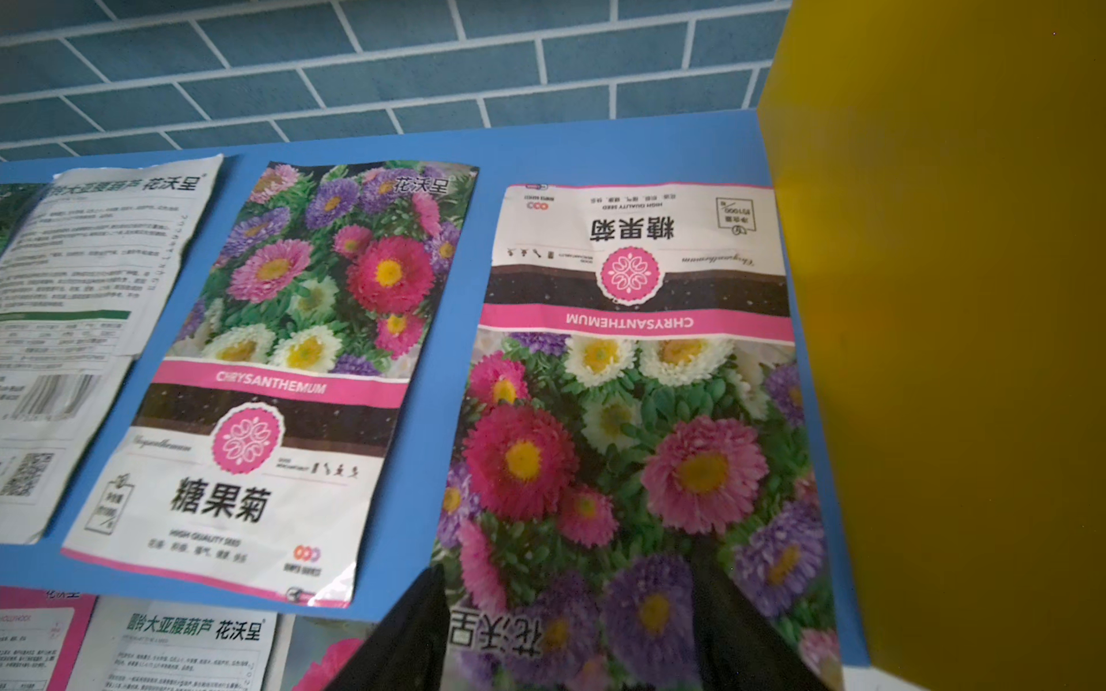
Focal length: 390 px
The actual length of the chrysanthemum packet at x=243, y=466 is close to 173 millimetres.
